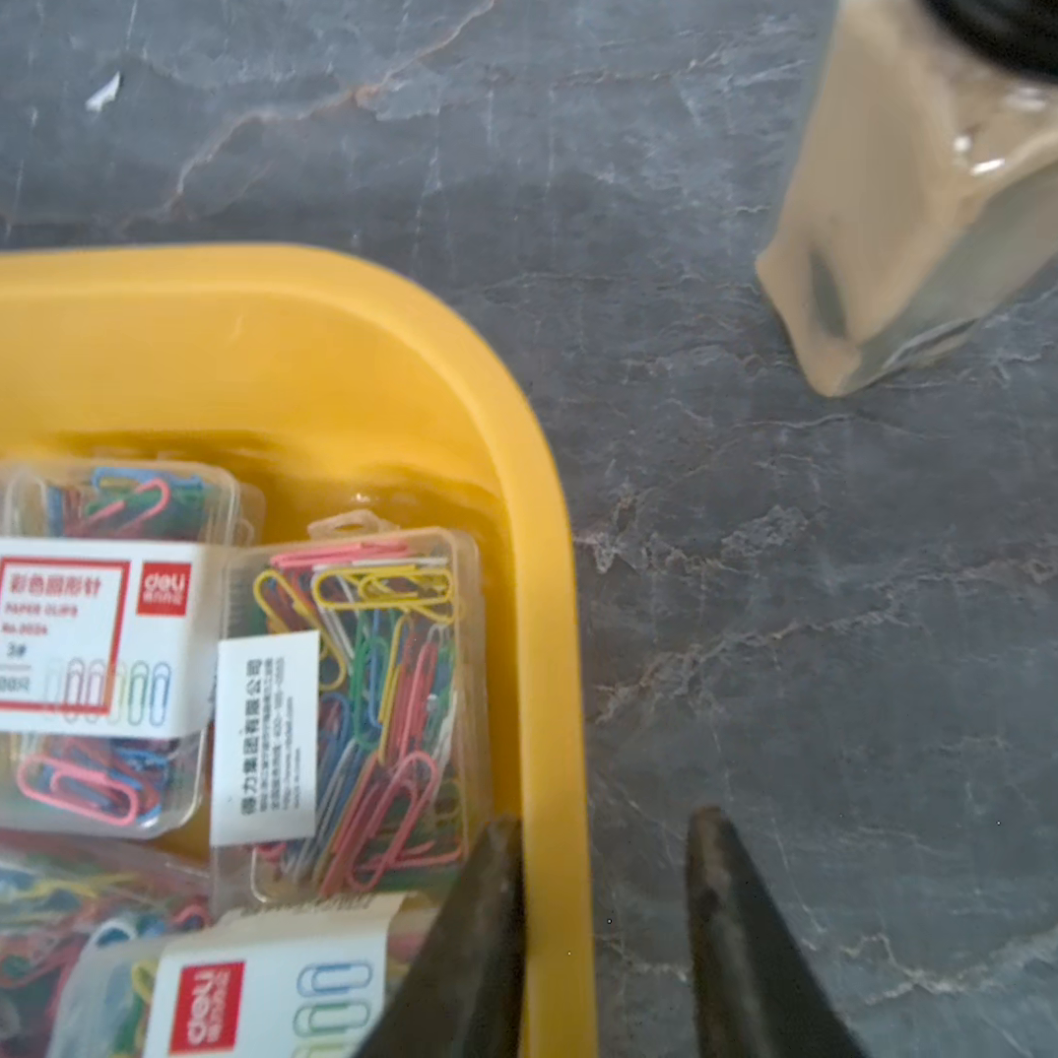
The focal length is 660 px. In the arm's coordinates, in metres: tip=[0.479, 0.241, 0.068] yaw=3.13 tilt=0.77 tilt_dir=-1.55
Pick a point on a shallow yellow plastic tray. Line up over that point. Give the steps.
Shallow yellow plastic tray: pixel (140, 357)
Where the gripper would land: (610, 843)
Error right in the image ≈ -0.085 m
Error up in the image ≈ 0.072 m
Image right, in the arm's axes = (cos(yaw), sin(yaw)) = (cos(3.13), sin(3.13)) = (-1.000, 0.012)
Image up, in the arm's axes = (-sin(yaw), cos(yaw)) = (-0.012, -1.000)
Move = error right * image right + error up * image up = -0.085 * (-1.000, 0.012) + 0.072 * (-0.012, -1.000) = (0.084, -0.073) m
New position = tip + move = (0.479, 0.241) + (0.084, -0.073) = (0.563, 0.168) m
Distance to move = sqrt(0.084^2 + (-0.073)^2) = 0.111 m
Lined up before moving (within 0.02 m)? 0.111 >= 0.02, so no
